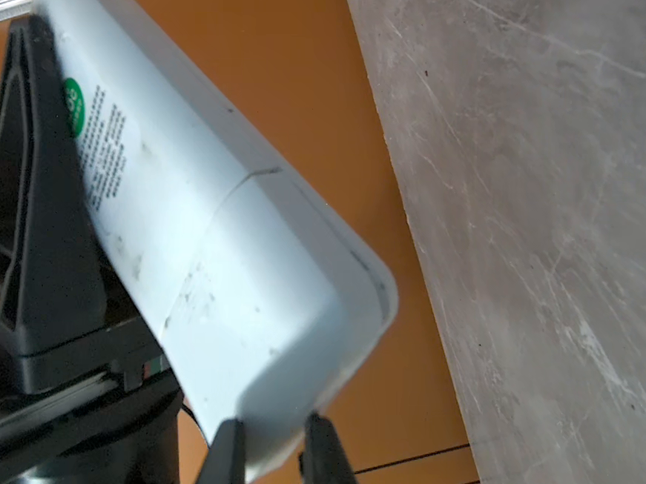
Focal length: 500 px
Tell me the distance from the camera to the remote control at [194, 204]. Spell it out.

ninety-nine millimetres

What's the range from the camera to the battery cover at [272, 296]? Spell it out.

ninety-one millimetres

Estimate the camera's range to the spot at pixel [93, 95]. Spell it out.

one hundred fifteen millimetres

